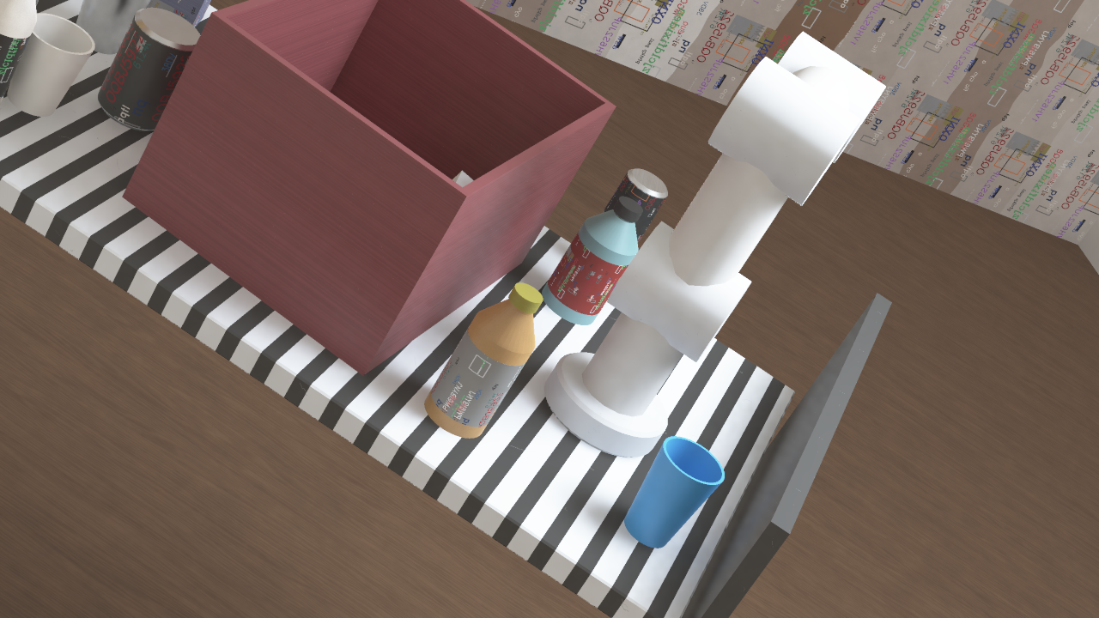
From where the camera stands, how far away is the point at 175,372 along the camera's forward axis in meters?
3.350

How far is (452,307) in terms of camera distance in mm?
2203

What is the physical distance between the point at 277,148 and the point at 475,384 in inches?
11.45

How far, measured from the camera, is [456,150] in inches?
92.99

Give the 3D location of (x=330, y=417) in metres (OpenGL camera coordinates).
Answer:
(-0.205, -0.102, -1.980)

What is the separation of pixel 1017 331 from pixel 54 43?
11.743 ft

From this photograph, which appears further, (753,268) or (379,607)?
(753,268)

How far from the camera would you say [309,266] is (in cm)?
201.7

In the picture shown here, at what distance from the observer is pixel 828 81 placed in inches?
85.57

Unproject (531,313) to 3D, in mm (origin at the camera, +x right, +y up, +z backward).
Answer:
(-17, -4, -1983)

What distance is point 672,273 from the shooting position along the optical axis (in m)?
2.070

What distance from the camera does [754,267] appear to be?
15.734ft

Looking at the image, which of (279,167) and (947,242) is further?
(947,242)

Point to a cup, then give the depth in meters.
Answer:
[672,491], 2.000 meters

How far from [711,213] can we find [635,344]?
0.535ft

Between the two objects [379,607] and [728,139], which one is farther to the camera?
[379,607]

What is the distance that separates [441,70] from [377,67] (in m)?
0.079

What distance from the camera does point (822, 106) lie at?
198.4 cm
